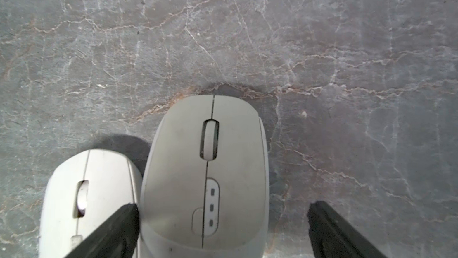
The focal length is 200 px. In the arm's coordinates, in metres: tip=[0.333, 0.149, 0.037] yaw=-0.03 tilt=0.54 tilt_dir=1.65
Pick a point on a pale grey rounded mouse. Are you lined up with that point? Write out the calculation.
Pale grey rounded mouse: pixel (206, 180)
Spot straight below the gripper: (225, 219)
Gap right in the picture ~ -0.009 m
Gap up in the picture ~ 0.019 m
Picture right, in the arm's axes = (cos(yaw), sin(yaw)) = (cos(-0.03), sin(-0.03)) = (1.000, -0.030)
Picture up, in the arm's axes = (-sin(yaw), cos(yaw)) = (0.030, 1.000)
Move = gap right * picture right + gap up * picture up = -0.009 * (1.000, -0.030) + 0.019 * (0.030, 1.000) = (-0.008, 0.019) m
New position = tip + move = (0.333, 0.149) + (-0.008, 0.019) = (0.325, 0.168) m
Distance to move = sqrt((-0.008)**2 + 0.019**2) = 0.021 m
Lined up (within 0.02 m)? 0.021 >= 0.02, so no
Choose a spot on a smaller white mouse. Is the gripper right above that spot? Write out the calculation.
Smaller white mouse: pixel (84, 210)
Spot straight below the gripper: (225, 219)
Gap right in the picture ~ -0.074 m
Gap up in the picture ~ 0.000 m
Picture right, in the arm's axes = (cos(yaw), sin(yaw)) = (cos(-0.03), sin(-0.03)) = (1.000, -0.030)
Picture up, in the arm's axes = (-sin(yaw), cos(yaw)) = (0.030, 1.000)
Move = gap right * picture right + gap up * picture up = -0.074 * (1.000, -0.030) + 0.000 * (0.030, 1.000) = (-0.074, 0.002) m
New position = tip + move = (0.333, 0.149) + (-0.074, 0.002) = (0.259, 0.151) m
Distance to move = sqrt((-0.074)**2 + 0.002**2) = 0.074 m
Lined up (within 0.02 m)? 0.074 >= 0.02, so no
